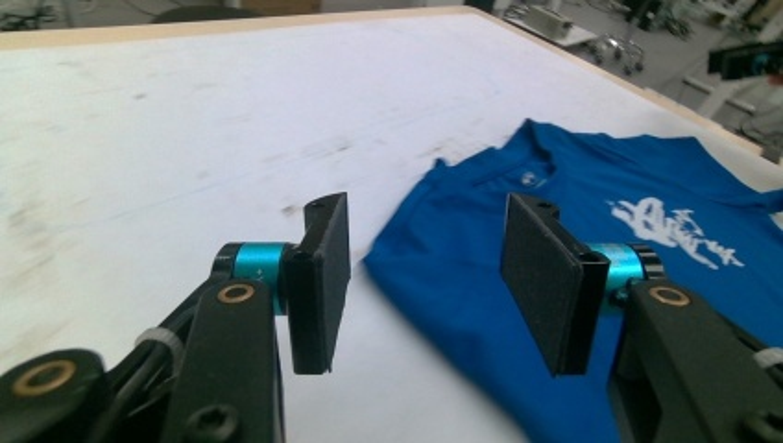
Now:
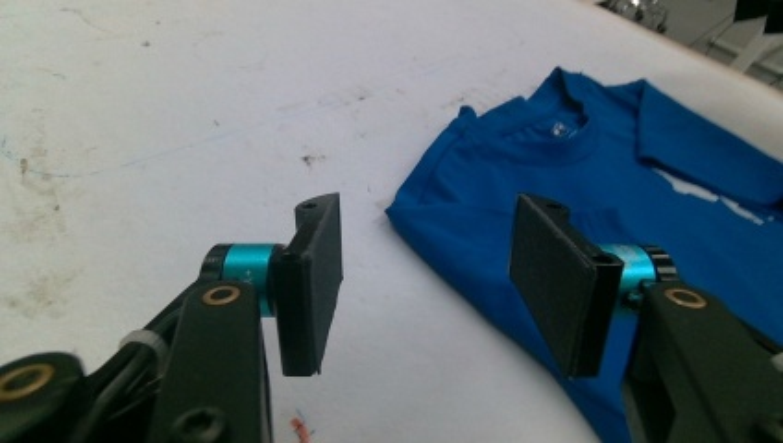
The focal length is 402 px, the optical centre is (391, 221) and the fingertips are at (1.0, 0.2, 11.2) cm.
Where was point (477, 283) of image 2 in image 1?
[446, 333]
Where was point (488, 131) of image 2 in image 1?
[461, 181]
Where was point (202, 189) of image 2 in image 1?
[187, 240]
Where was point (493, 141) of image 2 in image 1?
[466, 191]
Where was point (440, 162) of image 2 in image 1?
[414, 212]
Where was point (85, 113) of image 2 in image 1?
[78, 166]
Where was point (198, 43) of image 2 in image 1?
[189, 95]
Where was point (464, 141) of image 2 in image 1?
[437, 191]
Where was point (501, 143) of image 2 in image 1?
[473, 193]
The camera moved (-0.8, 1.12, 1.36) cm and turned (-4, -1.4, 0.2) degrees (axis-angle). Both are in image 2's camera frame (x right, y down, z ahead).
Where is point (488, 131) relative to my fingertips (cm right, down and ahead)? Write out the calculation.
In image 1: (461, 181)
Lens distortion: small
Corrected for the turn = (461, 181) rotated by (4, 1.4, -0.2) degrees = (472, 152)
Parallax in y = 152 - 131 = 21 px
Pixels from centre = 152 - 221 = -69 px
Depth = (focal length × move down - pixels from centre × move ahead) / parallax = (402 × 1.12 - (-69) × 1.36) / 21 = (450.24 - (-93.84)) / 21 = 544.08 / 21 = 25.9 cm
Right of the camera = (x - centre x) × depth / focal length = (488 - 391) × 25.9 / 402 = 6.2 cm
Down from the camera = (y - centre y) × depth / focal length = (131 - 221) × 25.9 / 402 = -5.8 cm
From the fingertips = (right, down, depth) - fingertips = (6.2, -5.8, 25.9) - (1.0, 0.2, 11.2) = (5.2, -6.0, 14.7) cm
Between the fingers? no
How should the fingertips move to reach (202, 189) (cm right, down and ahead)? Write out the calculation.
In image 1: (187, 240)
Lens distortion: small
Corrected for the turn = (187, 240) rotated by (4, 1.4, -0.2) degrees = (199, 213)
Parallax in y = 213 - 189 = 24 px
Pixels from centre = 213 - 221 = -8 px
Depth = (focal length × move down - pixels from centre × move ahead) / parallax = (402 × 1.12 - (-8) × 1.36) / 24 = (450.24 - (-10.88)) / 24 = 461.12 / 24 = 19.2 cm
Right of the camera = (x - centre x) × depth / focal length = (202 - 391) × 19.2 / 402 = -9.0 cm
Down from the camera = (y - centre y) × depth / focal length = (189 - 221) × 19.2 / 402 = -1.5 cm
From the fingertips = (right, down, depth) - fingertips = (-9.0, -1.5, 19.2) - (1.0, 0.2, 11.2) = (-10.0, -1.7, 8.0) cm
Between the fingers? no
